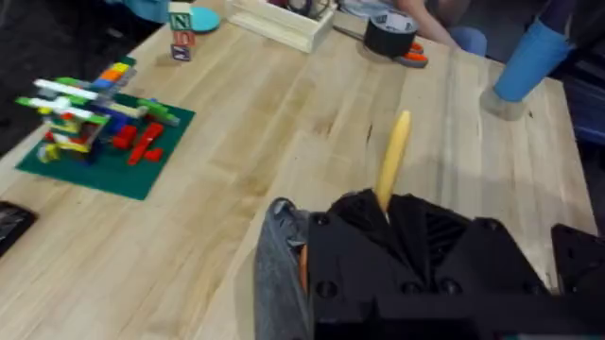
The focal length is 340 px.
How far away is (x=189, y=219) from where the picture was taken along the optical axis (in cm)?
40.6

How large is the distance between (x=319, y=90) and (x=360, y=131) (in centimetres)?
10.9

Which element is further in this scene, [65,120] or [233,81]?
[233,81]

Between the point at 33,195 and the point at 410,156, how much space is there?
1.617ft

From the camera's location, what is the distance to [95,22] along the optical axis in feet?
5.973

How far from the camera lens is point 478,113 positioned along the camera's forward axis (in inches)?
23.85

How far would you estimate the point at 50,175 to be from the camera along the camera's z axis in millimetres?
414

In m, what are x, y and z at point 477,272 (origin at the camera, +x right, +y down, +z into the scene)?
(0.070, 0.039, 0.136)

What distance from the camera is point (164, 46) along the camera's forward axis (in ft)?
1.955

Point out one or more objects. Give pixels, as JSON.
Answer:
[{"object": "yellow-tan pen", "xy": [391, 162]}]

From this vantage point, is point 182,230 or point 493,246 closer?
point 493,246

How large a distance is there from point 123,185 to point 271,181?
181mm

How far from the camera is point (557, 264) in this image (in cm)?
43.8

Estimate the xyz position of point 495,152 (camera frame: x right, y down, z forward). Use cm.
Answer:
(31.4, -3.4, 55.2)

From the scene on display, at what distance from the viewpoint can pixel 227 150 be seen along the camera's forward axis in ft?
1.566

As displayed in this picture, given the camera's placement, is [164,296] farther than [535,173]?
No

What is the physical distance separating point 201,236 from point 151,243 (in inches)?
2.11

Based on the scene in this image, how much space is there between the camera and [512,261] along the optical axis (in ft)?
0.463
